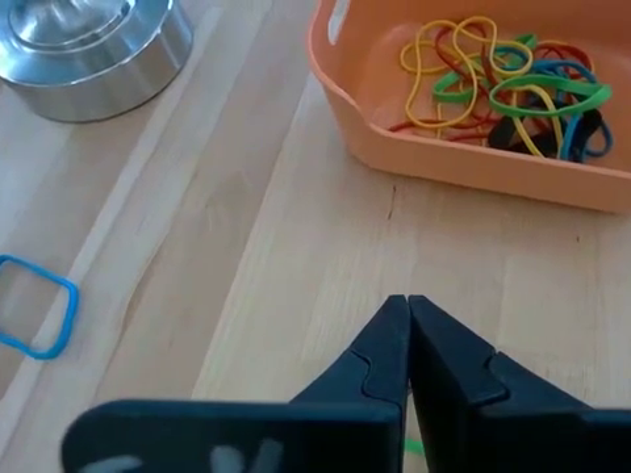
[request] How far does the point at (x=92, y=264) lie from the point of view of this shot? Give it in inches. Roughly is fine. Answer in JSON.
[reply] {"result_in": 10}
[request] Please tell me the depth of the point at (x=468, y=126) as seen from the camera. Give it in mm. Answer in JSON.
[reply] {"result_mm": 245}
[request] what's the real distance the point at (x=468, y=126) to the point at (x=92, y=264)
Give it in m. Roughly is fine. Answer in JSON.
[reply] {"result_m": 0.23}
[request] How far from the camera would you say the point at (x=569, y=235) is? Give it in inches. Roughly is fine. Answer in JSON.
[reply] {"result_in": 9}
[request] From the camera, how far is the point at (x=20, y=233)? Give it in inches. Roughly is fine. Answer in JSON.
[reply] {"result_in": 10}
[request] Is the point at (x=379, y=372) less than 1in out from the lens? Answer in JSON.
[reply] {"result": false}
